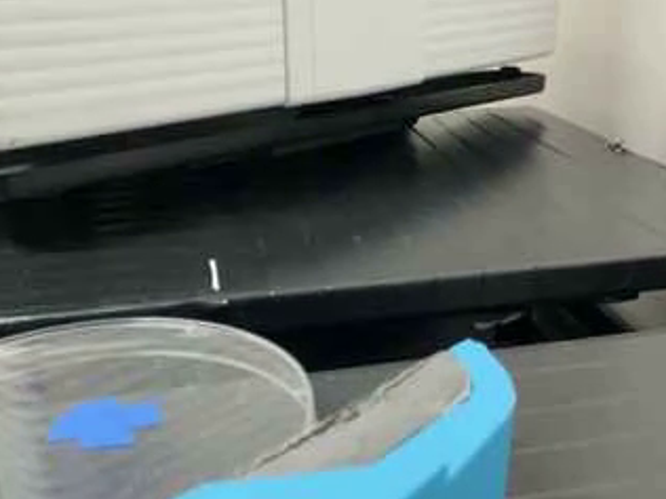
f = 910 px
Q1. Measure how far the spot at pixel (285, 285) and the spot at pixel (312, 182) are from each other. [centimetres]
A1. 11.5 centimetres

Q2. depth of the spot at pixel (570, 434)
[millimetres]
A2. 187 millimetres

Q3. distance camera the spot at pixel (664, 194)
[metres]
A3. 0.362 metres

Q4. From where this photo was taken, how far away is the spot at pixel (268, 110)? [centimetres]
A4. 37.7 centimetres

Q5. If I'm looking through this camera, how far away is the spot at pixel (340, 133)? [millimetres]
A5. 412 millimetres

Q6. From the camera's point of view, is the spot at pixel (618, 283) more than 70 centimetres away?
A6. nope

